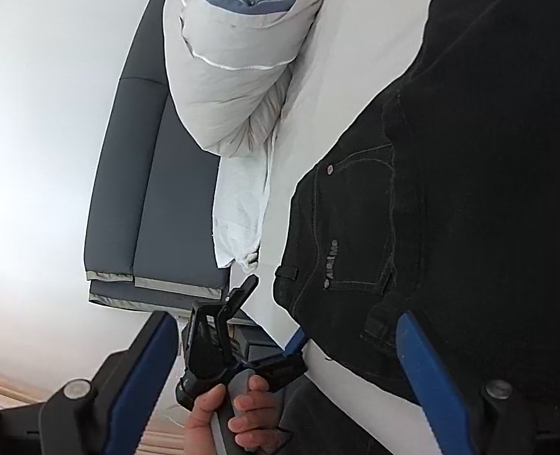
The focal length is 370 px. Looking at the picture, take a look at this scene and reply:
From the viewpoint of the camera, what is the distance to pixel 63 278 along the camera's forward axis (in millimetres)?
1491

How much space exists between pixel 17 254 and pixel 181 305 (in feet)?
2.81

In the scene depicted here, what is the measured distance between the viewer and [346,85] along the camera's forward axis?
1.734 feet

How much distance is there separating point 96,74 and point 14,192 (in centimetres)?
76.0

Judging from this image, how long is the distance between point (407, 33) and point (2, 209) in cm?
187.3

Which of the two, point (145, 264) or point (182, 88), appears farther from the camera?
point (145, 264)

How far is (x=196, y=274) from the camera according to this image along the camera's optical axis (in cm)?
150.3

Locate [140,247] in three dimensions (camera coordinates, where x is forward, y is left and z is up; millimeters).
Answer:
(1470, 584, -84)

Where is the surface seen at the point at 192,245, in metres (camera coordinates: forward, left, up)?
(1.500, 0.360, -0.075)

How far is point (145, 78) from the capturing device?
5.164 ft

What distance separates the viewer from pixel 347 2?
559mm

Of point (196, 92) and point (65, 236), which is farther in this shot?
point (65, 236)

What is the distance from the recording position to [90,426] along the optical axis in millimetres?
69

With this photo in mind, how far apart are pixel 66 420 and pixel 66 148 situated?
188.0cm

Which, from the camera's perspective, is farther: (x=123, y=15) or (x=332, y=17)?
(x=123, y=15)

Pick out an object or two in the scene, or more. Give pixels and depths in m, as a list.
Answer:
- rolled duvet [242, 39]: 0.662 m

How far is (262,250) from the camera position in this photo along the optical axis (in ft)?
3.25

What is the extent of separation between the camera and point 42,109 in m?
1.59
